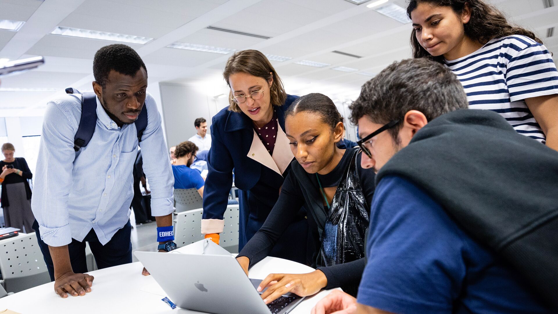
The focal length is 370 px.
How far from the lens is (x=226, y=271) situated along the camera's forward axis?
2.79ft

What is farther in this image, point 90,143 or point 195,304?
point 90,143

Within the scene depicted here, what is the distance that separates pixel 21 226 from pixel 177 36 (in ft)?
13.4

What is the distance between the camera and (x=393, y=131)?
2.24 ft

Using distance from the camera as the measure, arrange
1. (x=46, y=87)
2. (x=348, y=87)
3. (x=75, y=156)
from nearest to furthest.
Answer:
(x=75, y=156) < (x=46, y=87) < (x=348, y=87)

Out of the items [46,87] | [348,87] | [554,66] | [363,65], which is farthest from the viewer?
[348,87]

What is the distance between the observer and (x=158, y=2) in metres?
4.54

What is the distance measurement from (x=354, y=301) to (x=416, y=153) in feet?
1.74

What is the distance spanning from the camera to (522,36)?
1277 mm

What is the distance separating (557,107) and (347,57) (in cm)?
814

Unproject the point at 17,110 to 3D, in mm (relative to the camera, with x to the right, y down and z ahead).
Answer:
(-7445, -1327, 10602)

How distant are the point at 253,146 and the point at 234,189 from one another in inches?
176

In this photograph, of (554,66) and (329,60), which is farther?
(329,60)

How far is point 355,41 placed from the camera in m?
7.47

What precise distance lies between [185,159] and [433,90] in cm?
440

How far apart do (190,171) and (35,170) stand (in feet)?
9.89

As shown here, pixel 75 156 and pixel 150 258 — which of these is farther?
pixel 75 156

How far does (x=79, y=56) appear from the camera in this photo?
623cm

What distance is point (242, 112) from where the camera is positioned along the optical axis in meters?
1.77

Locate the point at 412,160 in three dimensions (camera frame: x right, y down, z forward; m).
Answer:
(0.18, 0.01, 0.50)

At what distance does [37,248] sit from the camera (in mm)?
2174

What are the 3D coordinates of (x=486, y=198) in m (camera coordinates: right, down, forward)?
(0.27, 0.05, 0.48)

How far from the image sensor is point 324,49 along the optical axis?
305 inches
